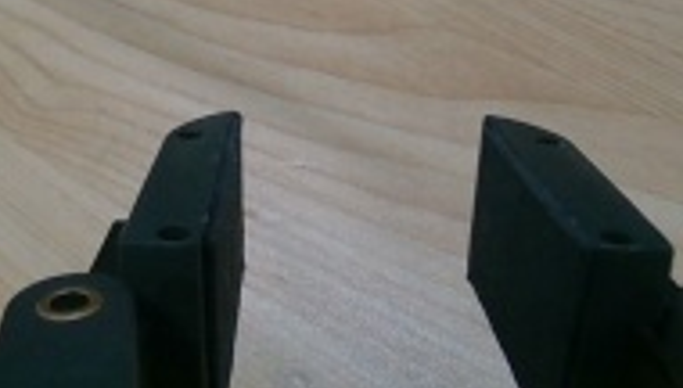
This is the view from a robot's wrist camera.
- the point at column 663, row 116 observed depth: 17.6 centimeters
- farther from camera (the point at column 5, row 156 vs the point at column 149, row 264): the point at column 5, row 156
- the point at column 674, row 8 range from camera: 19.9 centimeters
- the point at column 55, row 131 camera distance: 17.4 centimeters
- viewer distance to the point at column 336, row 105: 17.8 centimeters
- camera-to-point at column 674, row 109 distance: 17.8 centimeters
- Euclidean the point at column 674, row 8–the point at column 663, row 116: 3.9 centimeters
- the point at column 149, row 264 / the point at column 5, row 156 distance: 11.5 centimeters
